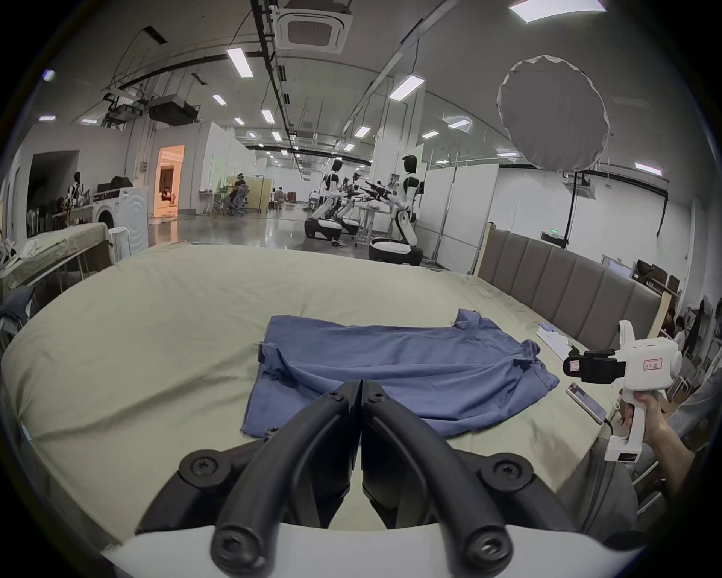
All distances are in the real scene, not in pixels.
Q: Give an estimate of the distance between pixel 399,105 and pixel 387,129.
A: 0.96 m
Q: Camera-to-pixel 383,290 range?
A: 0.74 m
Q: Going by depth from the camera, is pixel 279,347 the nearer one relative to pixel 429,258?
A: yes
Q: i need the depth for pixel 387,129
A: 5.09 m
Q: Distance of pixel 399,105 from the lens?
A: 4.76 m
